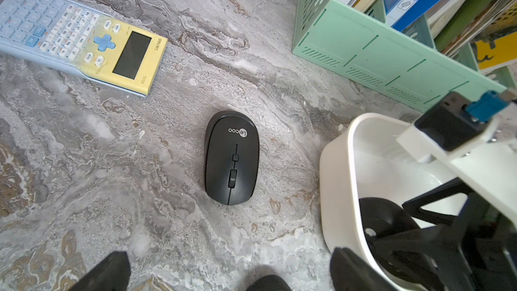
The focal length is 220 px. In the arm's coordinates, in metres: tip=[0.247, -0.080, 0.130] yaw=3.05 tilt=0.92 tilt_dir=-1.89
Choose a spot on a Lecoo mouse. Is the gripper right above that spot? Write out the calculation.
Lecoo mouse: pixel (231, 158)
Where the gripper would land: (192, 246)
Gap right in the picture: about 0.028 m
Gap up in the picture: about 0.074 m
Picture right, in the arm's axes = (cos(yaw), sin(yaw)) = (cos(3.05), sin(3.05)) = (-0.996, 0.091)
Picture up, in the arm's axes = (-sin(yaw), cos(yaw)) = (-0.091, -0.996)
Move = gap right * picture right + gap up * picture up = 0.028 * (-0.996, 0.091) + 0.074 * (-0.091, -0.996) = (-0.035, -0.071) m
Target = tip + move = (0.247, -0.080) + (-0.035, -0.071) = (0.212, -0.151) m
Distance to move = sqrt((-0.035)^2 + (-0.071)^2) = 0.079 m
Lined up (within 0.02 m)? 0.079 >= 0.02, so no
